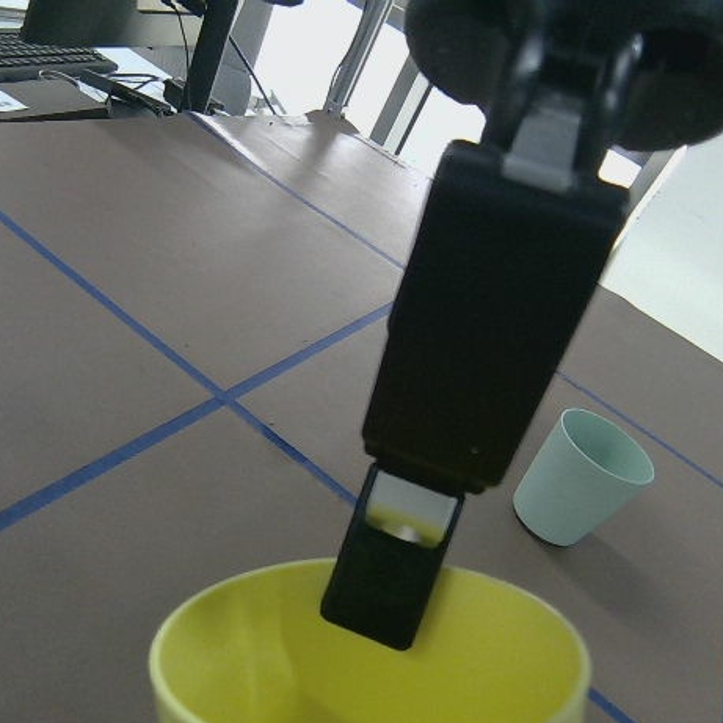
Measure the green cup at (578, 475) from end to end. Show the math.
Actual size ≈ 10.2 cm
Opposite edges: (527, 527), (623, 432)
Size in the image = √((623 - 527)² + (527 - 432)²) = 135 px
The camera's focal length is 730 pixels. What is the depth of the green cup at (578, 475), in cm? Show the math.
Distance from the camera = focal length · actual size / size in the image = 730 · 10.2 / 135 = 55.2 cm
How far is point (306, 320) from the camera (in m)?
0.67
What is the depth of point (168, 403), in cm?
50.3
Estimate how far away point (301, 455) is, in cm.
51.8
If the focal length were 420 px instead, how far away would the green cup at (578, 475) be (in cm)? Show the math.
Distance from the camera = focal length · actual size / size in the image = 420 · 10.2 / 135 = 31.7 cm
